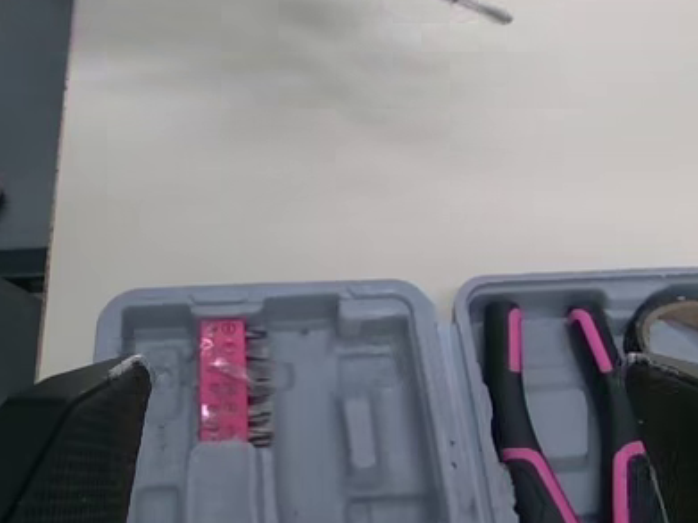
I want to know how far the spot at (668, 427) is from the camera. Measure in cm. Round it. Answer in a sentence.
I'd say 9cm.

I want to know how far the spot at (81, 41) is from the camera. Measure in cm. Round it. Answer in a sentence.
I'd say 34cm.

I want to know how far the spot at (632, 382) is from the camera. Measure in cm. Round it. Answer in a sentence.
I'd say 10cm.

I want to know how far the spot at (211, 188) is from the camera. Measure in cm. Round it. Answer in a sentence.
I'd say 30cm.

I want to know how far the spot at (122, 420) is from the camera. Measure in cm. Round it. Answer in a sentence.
I'd say 9cm.

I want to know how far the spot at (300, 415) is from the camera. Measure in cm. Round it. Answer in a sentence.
I'd say 24cm.

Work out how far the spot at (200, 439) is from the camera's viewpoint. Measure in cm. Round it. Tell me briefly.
Estimated at 22cm.

